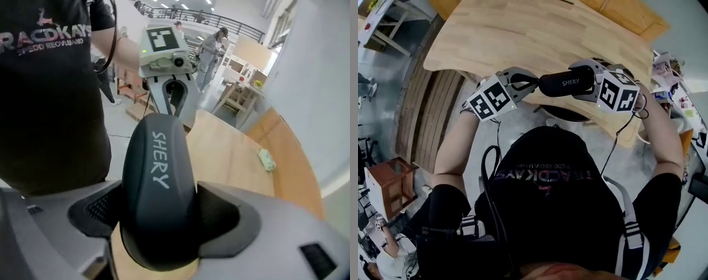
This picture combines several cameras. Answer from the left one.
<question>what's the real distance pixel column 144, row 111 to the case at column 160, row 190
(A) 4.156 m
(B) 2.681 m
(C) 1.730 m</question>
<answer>C</answer>
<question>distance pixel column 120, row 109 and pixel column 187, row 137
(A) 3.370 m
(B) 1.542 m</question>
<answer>B</answer>
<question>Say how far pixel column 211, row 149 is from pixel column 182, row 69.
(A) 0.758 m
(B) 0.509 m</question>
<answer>B</answer>
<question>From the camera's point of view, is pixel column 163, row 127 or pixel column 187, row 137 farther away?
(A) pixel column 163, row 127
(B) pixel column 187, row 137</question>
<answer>B</answer>
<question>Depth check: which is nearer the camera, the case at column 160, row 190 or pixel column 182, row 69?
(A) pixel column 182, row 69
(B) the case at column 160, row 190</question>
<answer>B</answer>
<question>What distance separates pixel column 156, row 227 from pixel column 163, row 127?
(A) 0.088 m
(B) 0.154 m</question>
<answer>A</answer>
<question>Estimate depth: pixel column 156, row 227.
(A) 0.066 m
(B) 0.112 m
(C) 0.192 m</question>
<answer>A</answer>
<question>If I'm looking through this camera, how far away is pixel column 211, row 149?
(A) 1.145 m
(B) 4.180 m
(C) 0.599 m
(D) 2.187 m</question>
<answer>C</answer>
